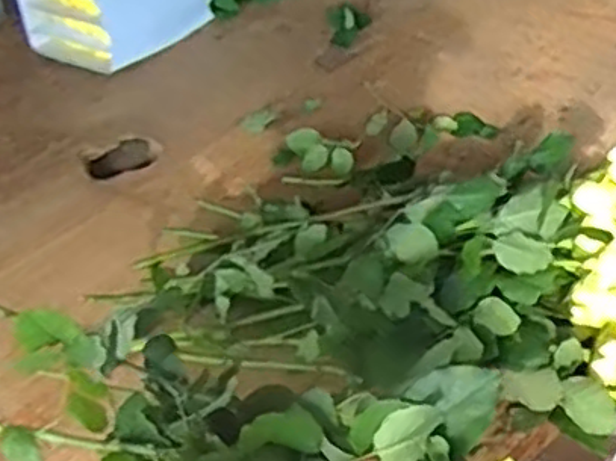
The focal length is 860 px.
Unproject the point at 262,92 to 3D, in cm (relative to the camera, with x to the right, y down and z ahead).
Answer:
(-5.5, -18.3, 118.8)

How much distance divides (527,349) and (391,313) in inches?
4.80

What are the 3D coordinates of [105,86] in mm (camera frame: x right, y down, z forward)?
(-282, -204, 1307)

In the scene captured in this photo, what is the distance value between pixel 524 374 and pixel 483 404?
0.25 meters

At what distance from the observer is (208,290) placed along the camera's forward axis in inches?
29.90

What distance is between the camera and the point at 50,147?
120.1 cm

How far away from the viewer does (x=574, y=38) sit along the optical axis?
3.794 feet

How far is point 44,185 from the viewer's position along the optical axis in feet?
3.81

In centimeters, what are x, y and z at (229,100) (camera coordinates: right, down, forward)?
(-9.9, -17.3, 119.3)

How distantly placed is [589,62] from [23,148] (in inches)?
29.96

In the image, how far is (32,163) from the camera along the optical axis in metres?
1.20

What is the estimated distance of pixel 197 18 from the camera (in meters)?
1.37

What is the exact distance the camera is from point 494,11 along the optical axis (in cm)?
123.9

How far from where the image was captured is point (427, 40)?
122.5cm

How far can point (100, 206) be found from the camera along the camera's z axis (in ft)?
3.55
